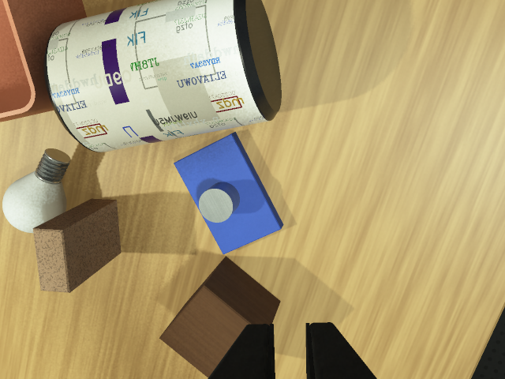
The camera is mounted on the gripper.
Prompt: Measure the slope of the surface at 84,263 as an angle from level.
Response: ~90 degrees

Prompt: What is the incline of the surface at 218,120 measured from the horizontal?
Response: ~56 degrees

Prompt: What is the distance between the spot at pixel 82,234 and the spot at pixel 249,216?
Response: ~4.0 inches

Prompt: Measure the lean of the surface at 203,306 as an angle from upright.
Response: ~90 degrees

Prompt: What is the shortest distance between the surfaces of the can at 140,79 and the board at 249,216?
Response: ~0.6 inches

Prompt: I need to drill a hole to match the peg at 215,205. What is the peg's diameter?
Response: ~0.8 inches

